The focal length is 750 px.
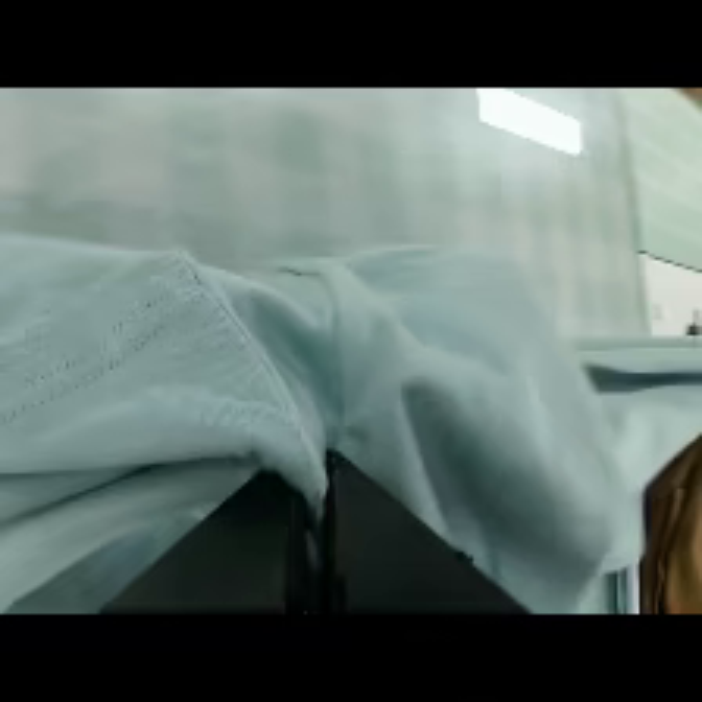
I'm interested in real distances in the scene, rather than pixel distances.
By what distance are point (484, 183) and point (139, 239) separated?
0.33 metres

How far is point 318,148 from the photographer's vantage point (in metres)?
0.46

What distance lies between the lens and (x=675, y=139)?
0.96m

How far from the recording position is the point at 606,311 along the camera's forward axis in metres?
0.75

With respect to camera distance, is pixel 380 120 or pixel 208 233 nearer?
pixel 208 233

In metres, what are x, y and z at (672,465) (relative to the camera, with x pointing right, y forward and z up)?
(0.328, 0.716, -0.097)

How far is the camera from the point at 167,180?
0.37 meters

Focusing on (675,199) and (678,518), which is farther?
(675,199)

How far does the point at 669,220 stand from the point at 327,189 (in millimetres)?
620

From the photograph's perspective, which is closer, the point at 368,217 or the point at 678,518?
the point at 368,217

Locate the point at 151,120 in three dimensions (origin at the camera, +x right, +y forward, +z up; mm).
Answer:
(-86, 371, 120)

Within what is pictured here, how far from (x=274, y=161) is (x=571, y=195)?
0.39 meters

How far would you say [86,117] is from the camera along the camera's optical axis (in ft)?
1.13

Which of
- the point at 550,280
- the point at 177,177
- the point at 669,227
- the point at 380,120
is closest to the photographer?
the point at 177,177

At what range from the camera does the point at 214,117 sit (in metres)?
0.40

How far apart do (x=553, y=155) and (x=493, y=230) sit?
14.8 cm

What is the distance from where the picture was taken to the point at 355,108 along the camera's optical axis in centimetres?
48.8

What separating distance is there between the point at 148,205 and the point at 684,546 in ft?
1.97

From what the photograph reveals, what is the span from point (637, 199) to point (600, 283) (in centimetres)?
16.6

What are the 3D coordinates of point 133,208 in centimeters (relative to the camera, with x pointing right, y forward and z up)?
(-9.2, 35.7, 7.3)

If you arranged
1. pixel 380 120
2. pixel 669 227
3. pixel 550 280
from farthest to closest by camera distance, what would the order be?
pixel 669 227 > pixel 550 280 > pixel 380 120

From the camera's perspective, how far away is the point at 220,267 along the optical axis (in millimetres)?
391

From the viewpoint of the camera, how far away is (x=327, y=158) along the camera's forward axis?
0.46m
